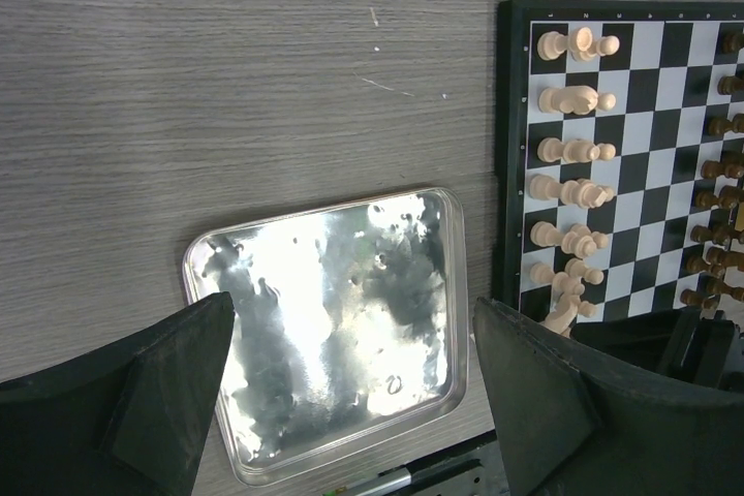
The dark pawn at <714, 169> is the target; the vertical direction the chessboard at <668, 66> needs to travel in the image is down.
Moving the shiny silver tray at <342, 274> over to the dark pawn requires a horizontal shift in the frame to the right.
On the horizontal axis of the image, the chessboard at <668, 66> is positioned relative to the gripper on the right.
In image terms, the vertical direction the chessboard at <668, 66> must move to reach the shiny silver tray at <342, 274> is down.
